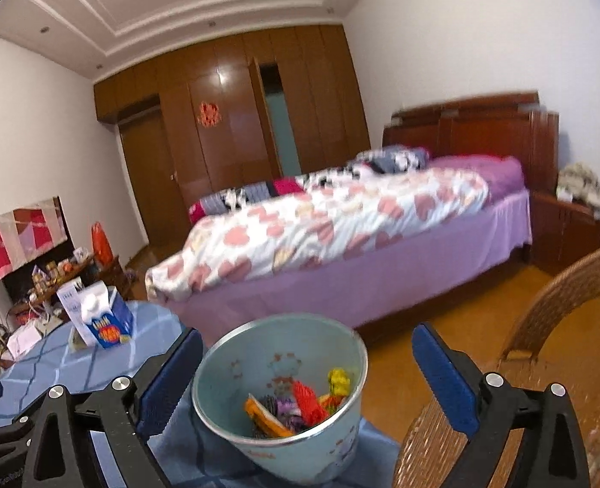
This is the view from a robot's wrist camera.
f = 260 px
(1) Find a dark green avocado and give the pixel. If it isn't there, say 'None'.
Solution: None
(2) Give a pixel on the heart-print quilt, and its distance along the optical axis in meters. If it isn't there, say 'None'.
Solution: 329,228, 0.89 m
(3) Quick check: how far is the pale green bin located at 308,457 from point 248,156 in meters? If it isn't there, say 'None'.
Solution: 3.39 m.
